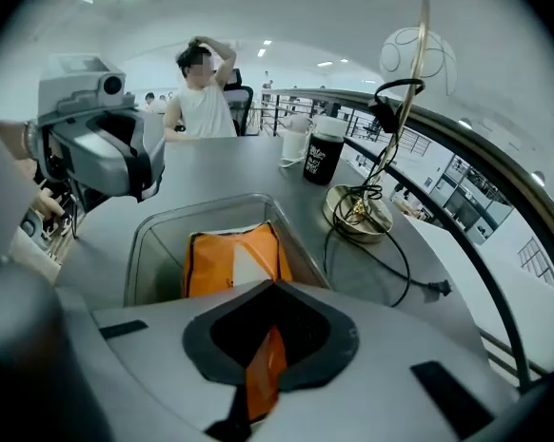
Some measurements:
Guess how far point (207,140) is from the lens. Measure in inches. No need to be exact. 21 in
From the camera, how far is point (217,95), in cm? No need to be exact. 70 cm
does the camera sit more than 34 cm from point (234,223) nope
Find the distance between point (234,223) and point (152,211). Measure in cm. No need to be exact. 18 cm
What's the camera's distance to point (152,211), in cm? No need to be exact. 24 cm
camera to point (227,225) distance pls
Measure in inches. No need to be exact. 10 in
